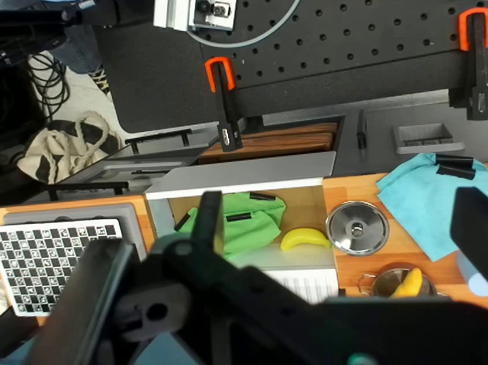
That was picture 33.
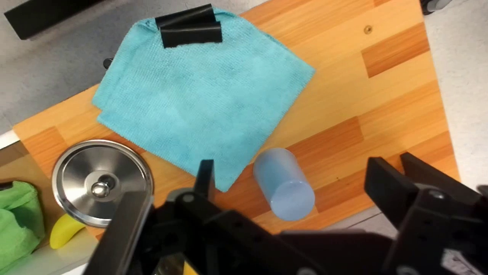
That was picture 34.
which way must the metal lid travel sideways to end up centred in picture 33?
left

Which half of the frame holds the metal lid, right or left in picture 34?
left

